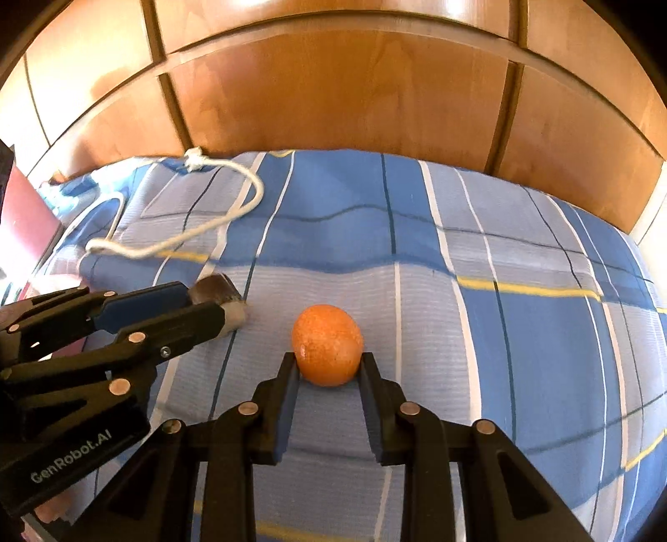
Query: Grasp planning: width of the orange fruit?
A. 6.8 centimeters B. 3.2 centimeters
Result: B
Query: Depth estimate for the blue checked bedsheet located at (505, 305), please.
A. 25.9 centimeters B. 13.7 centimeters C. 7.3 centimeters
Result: B
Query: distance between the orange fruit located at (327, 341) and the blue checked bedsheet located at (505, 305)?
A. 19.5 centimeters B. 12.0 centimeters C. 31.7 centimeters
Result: B
